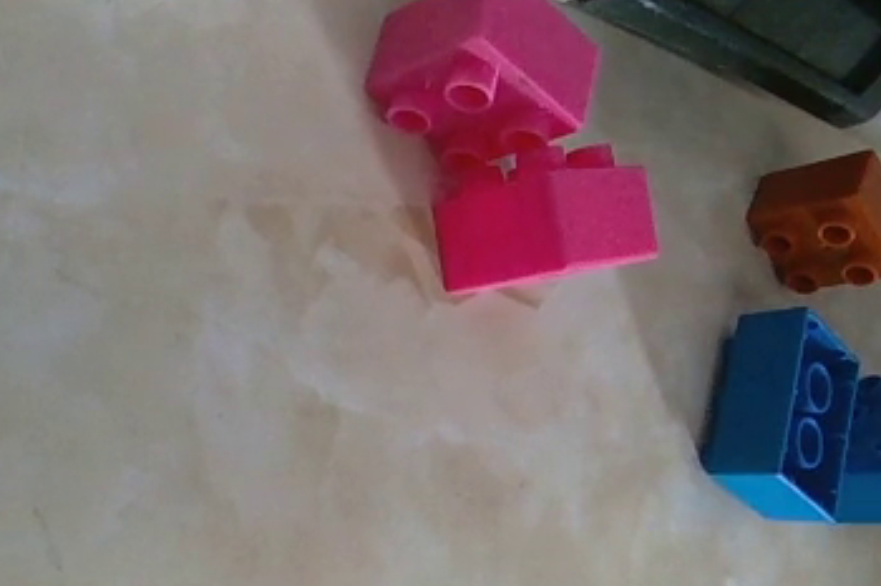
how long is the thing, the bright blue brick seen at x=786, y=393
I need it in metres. 0.056 m
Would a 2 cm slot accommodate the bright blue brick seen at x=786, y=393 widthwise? no
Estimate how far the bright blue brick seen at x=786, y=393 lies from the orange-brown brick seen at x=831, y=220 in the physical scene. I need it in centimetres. 5.4 cm
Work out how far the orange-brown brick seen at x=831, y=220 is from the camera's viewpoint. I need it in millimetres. 267 mm
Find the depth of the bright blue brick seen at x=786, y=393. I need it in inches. 9.8 in
